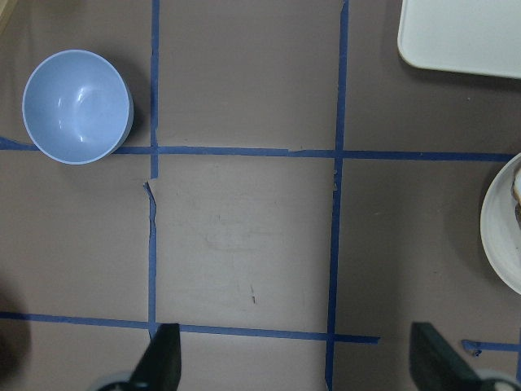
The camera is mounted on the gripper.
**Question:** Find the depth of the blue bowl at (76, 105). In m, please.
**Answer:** About 0.489 m

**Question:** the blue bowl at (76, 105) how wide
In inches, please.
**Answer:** About 5.1 in

